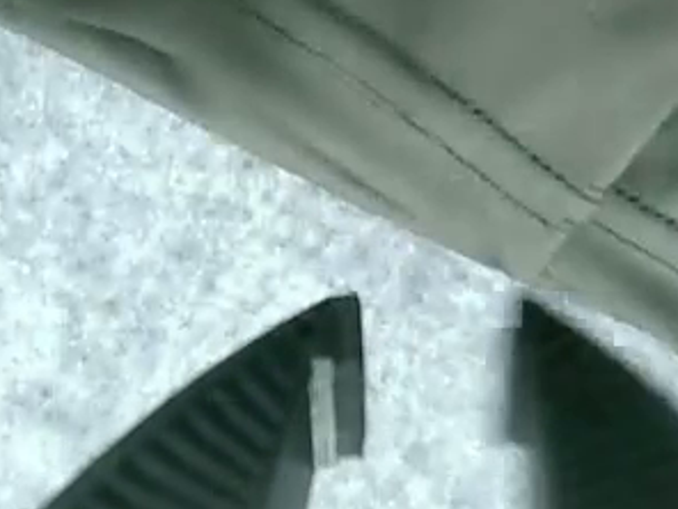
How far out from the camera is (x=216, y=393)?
0.113m

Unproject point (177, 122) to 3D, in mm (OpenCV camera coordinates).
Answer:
(-26, -21, 167)

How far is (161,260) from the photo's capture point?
0.589 ft

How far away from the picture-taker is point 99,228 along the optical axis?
0.582 ft

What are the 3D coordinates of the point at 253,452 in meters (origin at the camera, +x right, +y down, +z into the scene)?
(-0.008, 0.019, 0.104)

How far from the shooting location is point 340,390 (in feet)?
0.402

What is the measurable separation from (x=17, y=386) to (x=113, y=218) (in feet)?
0.127

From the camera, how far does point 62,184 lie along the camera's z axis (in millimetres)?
174

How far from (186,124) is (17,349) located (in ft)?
0.176

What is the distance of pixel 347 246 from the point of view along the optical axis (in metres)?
0.177

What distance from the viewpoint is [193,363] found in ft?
0.619

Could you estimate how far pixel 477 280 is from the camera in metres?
0.179

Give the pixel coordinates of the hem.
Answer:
(273,33)
